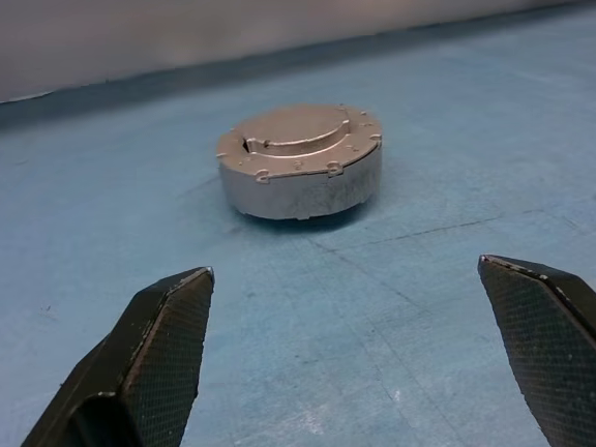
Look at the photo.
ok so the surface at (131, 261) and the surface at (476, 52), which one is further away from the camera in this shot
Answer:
surface at (476, 52)
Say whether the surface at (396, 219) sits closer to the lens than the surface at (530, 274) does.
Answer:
nope
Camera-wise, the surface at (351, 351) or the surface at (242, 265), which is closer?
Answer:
surface at (351, 351)
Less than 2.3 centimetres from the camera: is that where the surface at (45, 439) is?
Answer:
nope
